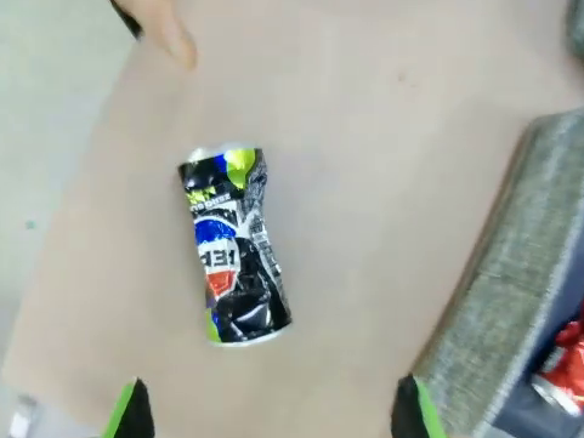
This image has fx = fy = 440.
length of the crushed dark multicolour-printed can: 11 centimeters
